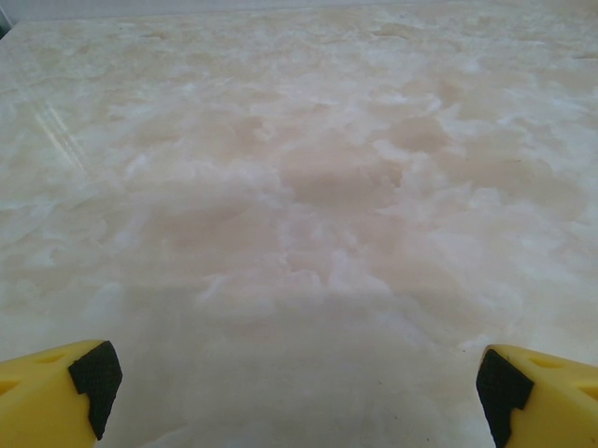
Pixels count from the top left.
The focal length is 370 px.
**Please report the distance between the lens and the surface at (136, 387). Measure in millimetres.**
Close to 147 mm.

**Which of the two, the surface at (43, 272) or the surface at (145, 105), is further from the camera?**
The surface at (145, 105) is further away.

**distance camera the surface at (222, 85)
Measure in millimetres.**
About 280 mm.

**Is it more than 100 mm from the camera to the surface at (35, 98)? (yes/no)**
yes

**Can you tell how far the surface at (560, 108) is from the camera (millimetres)?**
I'd say 247 mm.

**What depth would a depth sensor at the camera report for the surface at (341, 26) (millimetres)?**
I'd estimate 332 mm.

